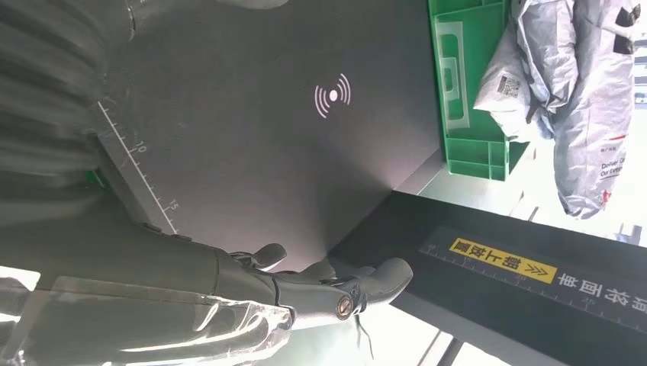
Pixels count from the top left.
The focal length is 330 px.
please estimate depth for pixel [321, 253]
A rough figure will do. 31 centimetres
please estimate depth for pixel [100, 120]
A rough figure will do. 16 centimetres
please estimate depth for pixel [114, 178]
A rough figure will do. 17 centimetres
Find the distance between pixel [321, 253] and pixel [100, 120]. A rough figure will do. 21 centimetres
